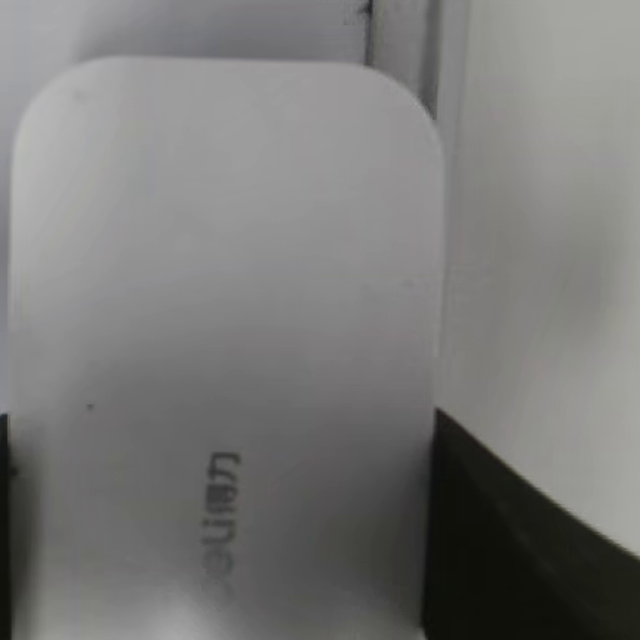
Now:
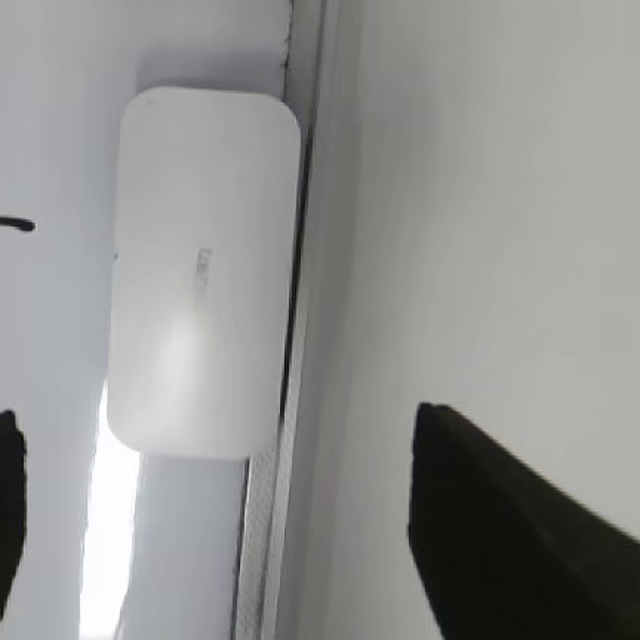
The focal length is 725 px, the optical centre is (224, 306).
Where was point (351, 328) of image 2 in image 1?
hidden
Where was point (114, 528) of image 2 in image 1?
out of view
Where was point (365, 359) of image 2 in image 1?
hidden
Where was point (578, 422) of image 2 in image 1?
out of view
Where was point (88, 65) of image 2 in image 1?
out of view
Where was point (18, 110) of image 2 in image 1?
out of view
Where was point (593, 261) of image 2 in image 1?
out of view
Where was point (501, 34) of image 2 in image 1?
out of view
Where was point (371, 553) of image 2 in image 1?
out of view
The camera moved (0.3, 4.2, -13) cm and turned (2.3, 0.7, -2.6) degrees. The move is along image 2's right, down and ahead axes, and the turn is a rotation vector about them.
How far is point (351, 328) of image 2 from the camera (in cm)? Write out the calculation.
In image 1: hidden, so can't triangulate
Estimated depth ≈ 29.2 cm
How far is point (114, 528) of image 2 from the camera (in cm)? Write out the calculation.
In image 1: out of view, so can't triangulate
Estimated depth ≈ 29.4 cm
